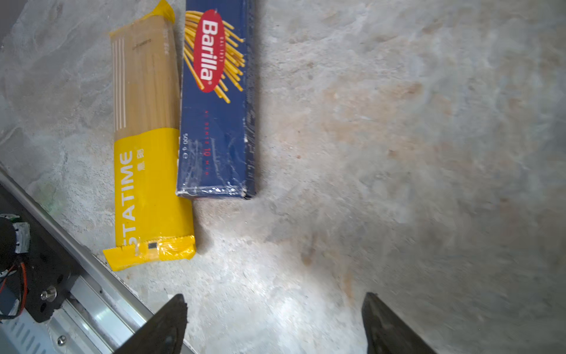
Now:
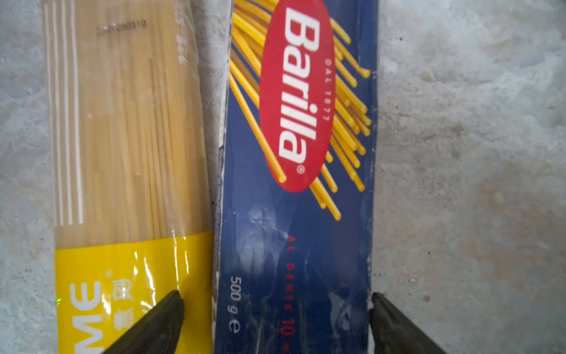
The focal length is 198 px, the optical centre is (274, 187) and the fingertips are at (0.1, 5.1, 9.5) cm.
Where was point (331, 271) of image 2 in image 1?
[226, 124]
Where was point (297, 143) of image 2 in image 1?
[208, 72]
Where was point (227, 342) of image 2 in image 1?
[182, 163]
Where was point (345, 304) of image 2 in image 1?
[233, 139]
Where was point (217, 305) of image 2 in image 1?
[179, 150]
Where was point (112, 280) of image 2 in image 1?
[137, 150]
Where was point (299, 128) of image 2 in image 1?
[209, 66]
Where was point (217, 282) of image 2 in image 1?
[178, 138]
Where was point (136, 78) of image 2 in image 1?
[147, 63]
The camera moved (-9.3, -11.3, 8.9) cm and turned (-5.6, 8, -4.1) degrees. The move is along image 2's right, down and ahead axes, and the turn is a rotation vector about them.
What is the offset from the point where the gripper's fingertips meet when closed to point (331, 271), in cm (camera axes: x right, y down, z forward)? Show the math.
Match in image 1: (226, 124)
Lens distortion: small, but non-square pixels can throw off triangulation
Estimated depth ≈ 8.8 cm
Right of the camera ≈ 2.6 cm
Down from the camera ≈ 3.5 cm
Offset = (right, down, depth) - fingertips = (2.6, 3.5, 8.8) - (0.1, 5.1, 9.5) = (2.5, -1.6, -0.7) cm
Would the fingertips close on that exact spot? maybe
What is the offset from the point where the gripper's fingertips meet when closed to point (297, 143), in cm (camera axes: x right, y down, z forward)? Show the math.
Match in image 1: (208, 72)
Lens distortion: small
Corrected for the turn = (208, 72) rotated by (5.6, -8, 4.1) degrees = (180, 30)
Shift in x = 180 - 297 = -117 px
Pixels from centre = 180 - 274 = -94 px
Depth = (focal length * move right - pixels from centre * move ahead) / shift = (198 * (-9.3) - (-94) * 8.9) / (-117) = (-1841.4 - (-836.6)) / (-117) = -1004.8 / (-117) = 8.6 cm
Right of the camera ≈ 1.0 cm
Down from the camera ≈ -1.7 cm
Offset = (right, down, depth) - fingertips = (1.0, -1.7, 8.6) - (0.1, 5.1, 9.5) = (0.9, -6.8, -0.9) cm
Would the fingertips close on that exact spot? no
